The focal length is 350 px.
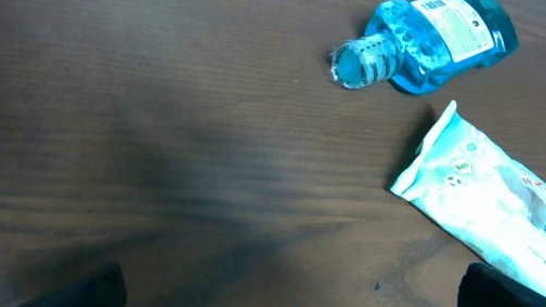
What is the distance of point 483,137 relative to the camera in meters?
0.217

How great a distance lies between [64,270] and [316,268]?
0.117 metres

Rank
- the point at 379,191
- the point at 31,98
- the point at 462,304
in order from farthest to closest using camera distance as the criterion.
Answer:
the point at 379,191
the point at 31,98
the point at 462,304

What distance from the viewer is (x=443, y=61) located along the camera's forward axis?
0.240 meters

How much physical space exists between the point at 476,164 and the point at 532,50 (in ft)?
0.757

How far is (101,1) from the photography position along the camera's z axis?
0.220m

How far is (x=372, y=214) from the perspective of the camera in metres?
0.209

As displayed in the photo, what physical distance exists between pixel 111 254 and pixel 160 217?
27 mm

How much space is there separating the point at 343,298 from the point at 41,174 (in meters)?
0.160

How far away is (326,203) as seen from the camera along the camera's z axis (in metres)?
0.203

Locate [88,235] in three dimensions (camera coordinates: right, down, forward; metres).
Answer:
(-0.083, 0.037, 0.161)

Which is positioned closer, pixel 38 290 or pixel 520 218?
pixel 38 290

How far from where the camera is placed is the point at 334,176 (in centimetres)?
21.3

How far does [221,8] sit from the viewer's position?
0.247 m

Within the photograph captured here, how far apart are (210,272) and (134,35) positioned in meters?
0.147

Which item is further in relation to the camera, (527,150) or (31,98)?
(527,150)

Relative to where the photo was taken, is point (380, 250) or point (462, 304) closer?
point (462, 304)

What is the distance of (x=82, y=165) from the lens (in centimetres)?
17.3

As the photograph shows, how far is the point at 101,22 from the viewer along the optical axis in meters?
0.213

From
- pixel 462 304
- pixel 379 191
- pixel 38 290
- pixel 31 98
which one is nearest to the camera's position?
pixel 462 304

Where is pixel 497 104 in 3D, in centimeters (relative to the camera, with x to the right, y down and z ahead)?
(19.3, -4.2, 29.2)

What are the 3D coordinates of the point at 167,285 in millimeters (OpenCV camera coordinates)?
(-48, 60, 161)

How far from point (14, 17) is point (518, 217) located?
0.308 m
